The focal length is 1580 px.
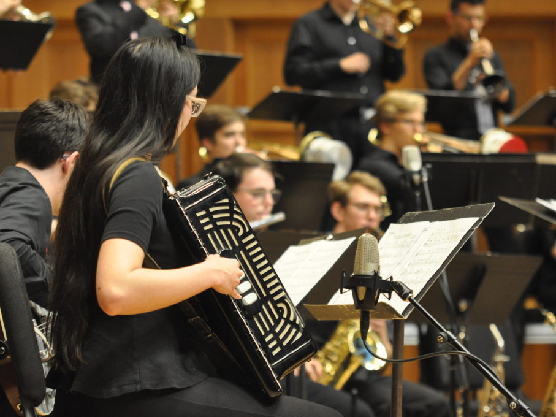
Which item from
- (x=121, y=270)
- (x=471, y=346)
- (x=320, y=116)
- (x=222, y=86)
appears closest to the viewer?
(x=121, y=270)

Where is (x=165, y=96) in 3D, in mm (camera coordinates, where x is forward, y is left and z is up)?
(4037, 287, 286)

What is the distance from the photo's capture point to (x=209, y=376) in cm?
401

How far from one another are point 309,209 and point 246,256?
15.8 feet

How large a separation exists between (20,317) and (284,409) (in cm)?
70

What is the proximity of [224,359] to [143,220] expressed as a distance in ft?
1.91

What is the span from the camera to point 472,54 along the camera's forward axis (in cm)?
1122

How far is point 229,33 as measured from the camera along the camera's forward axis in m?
14.7

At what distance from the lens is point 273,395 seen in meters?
3.96

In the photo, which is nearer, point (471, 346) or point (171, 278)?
point (171, 278)

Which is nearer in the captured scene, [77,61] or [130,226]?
[130,226]

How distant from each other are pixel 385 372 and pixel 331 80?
2464 mm

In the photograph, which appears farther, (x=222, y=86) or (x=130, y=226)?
(x=222, y=86)

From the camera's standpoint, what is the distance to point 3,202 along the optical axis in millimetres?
4763

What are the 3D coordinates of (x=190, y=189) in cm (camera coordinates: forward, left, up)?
(391, 22, 5)

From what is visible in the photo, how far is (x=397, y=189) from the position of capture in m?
9.83

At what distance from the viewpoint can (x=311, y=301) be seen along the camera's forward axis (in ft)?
19.1

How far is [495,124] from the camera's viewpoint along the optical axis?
11.6m

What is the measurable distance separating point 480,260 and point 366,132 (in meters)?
4.22

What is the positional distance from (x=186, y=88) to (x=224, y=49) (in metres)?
10.5

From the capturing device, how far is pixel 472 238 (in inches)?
374

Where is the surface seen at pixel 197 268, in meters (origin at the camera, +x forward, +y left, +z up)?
(3.67, 0.19, -0.14)

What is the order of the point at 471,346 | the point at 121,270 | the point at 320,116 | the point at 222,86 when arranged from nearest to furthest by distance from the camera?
the point at 121,270 < the point at 471,346 < the point at 320,116 < the point at 222,86
